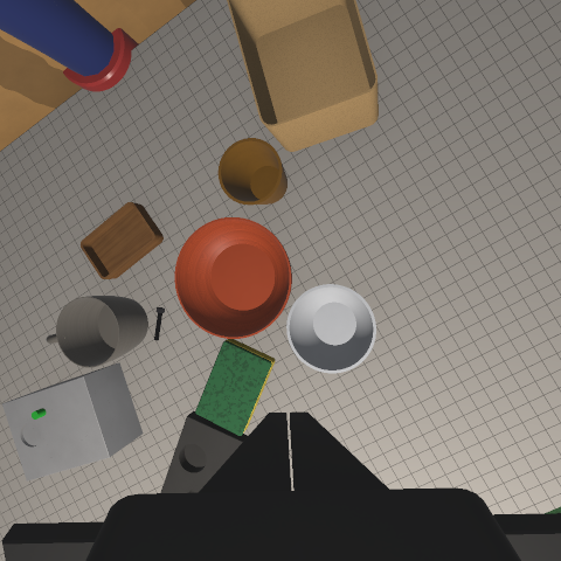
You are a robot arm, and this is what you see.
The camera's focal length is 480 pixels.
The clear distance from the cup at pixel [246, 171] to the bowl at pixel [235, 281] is 0.016 meters.
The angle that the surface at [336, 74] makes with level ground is 0 deg.
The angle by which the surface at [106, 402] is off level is 90 deg.
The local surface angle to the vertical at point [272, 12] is 0 deg.
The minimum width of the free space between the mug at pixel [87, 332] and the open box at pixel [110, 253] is 0.021 meters.
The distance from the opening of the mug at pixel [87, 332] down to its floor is 0.070 meters.
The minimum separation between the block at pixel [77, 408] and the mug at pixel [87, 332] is 0.011 meters.
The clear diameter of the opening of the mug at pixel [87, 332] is 0.075 meters.
